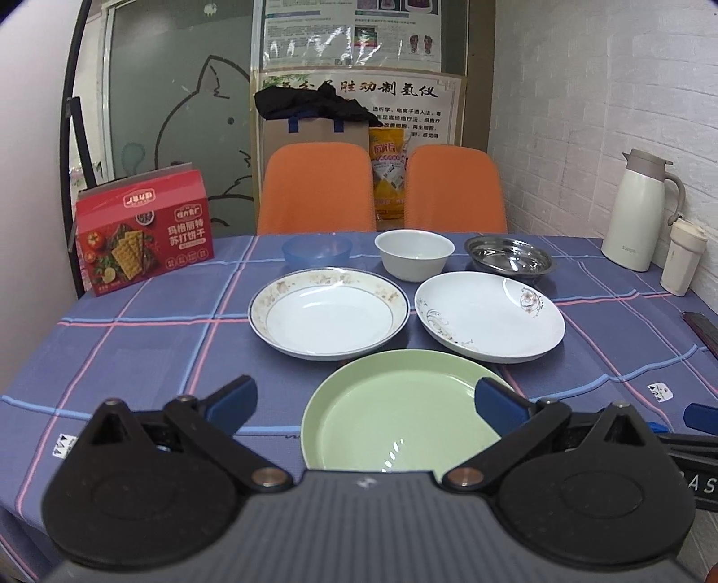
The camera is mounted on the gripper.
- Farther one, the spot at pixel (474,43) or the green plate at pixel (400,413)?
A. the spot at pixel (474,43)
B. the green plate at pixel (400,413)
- A. the spot at pixel (474,43)
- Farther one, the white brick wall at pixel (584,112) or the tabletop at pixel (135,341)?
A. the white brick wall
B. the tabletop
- A. the white brick wall
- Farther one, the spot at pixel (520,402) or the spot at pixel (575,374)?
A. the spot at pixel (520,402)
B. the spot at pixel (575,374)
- B. the spot at pixel (575,374)
